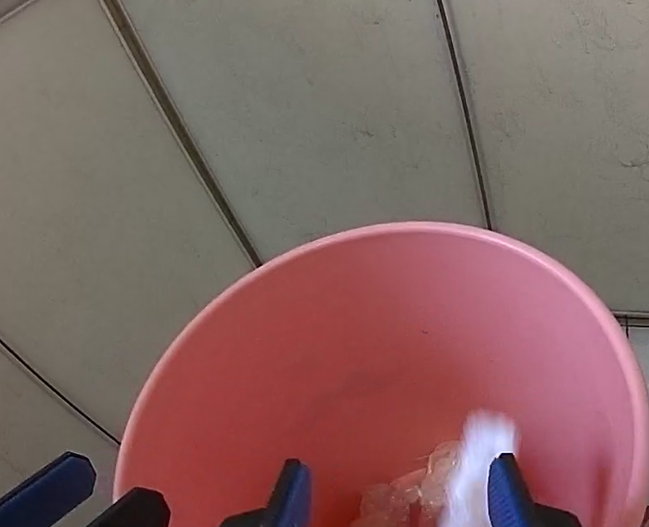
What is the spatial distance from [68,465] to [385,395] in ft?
0.73

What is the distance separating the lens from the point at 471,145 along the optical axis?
55.0 centimetres

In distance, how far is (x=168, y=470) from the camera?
22.6 centimetres

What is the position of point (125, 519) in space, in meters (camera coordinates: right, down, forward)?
(-0.057, 0.067, 0.121)

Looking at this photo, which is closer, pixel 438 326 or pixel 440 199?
pixel 438 326

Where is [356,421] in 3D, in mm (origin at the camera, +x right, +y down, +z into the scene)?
(20, 106, 336)

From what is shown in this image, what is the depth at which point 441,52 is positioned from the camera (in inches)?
19.10

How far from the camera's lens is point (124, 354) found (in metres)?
0.59

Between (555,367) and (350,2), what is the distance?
0.42 meters

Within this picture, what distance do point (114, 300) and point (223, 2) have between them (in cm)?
36.7

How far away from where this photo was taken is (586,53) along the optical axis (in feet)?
1.38

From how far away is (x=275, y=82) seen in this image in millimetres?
581

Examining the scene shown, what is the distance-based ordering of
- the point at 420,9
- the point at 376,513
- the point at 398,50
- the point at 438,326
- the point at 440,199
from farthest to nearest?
the point at 440,199
the point at 398,50
the point at 420,9
the point at 376,513
the point at 438,326

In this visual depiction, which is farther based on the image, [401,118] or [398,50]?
[401,118]

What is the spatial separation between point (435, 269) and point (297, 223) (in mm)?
503

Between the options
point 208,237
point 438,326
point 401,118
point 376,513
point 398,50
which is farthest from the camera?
point 208,237

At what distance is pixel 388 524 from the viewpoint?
32.9cm

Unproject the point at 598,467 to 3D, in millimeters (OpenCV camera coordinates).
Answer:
(107, 78, 168)

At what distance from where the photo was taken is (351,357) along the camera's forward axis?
0.31m

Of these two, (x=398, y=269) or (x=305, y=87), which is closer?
(x=398, y=269)

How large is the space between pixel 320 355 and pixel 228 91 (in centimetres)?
42.8

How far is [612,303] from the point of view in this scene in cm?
63.5

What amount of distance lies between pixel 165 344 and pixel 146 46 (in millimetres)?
392
